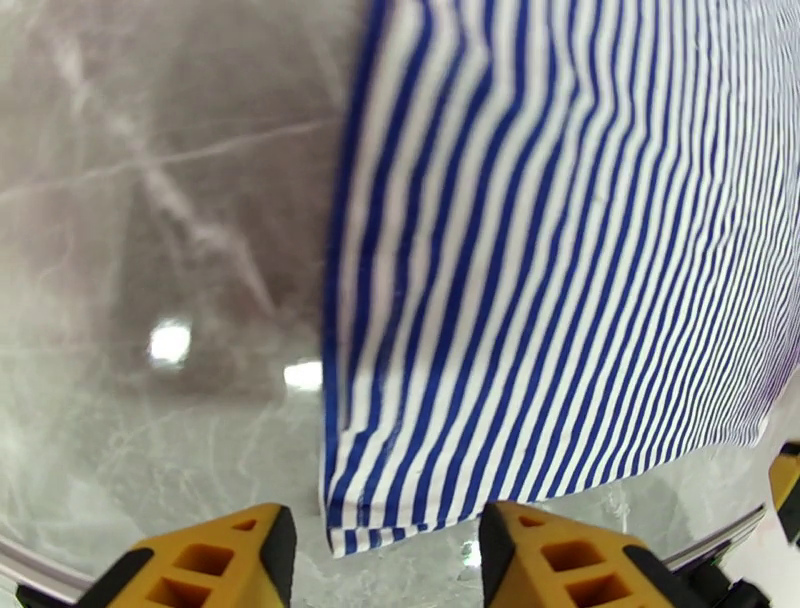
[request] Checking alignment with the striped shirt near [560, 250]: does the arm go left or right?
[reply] right
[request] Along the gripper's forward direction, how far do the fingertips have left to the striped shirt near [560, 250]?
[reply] 5.6 cm
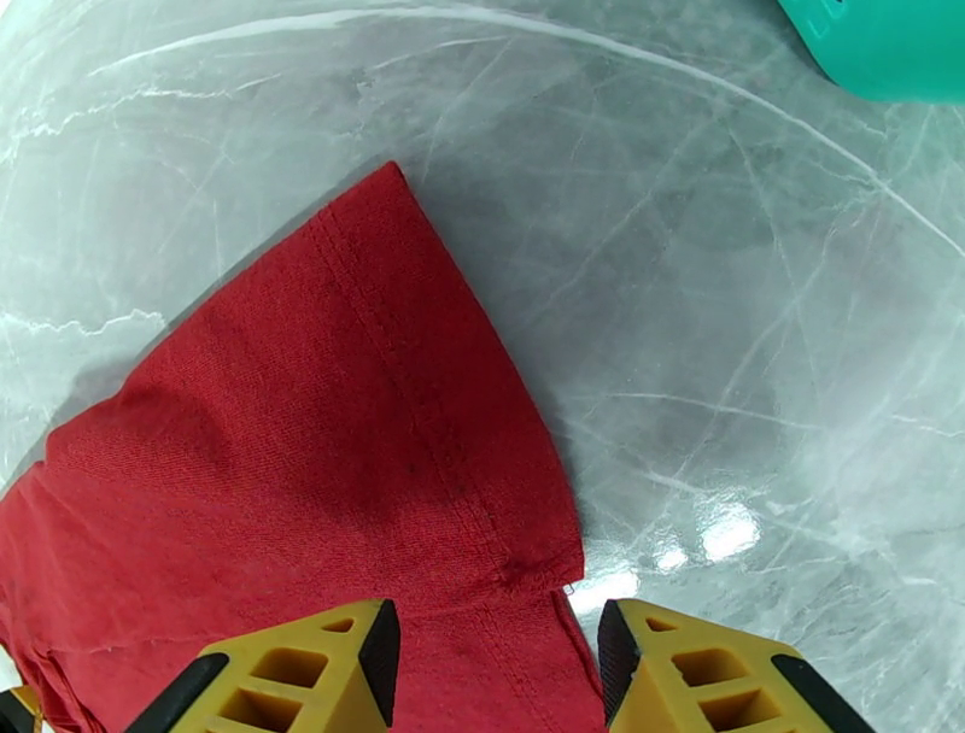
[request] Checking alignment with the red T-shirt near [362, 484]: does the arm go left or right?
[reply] left
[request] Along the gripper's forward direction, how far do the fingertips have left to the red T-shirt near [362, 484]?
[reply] 3.8 cm
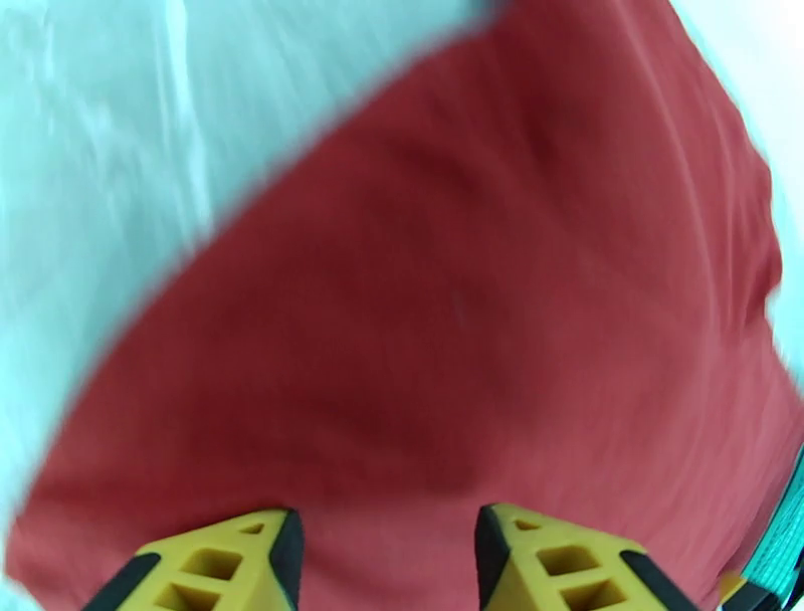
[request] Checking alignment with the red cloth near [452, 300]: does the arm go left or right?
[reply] right
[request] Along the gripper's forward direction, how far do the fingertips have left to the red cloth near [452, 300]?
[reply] 3.1 cm
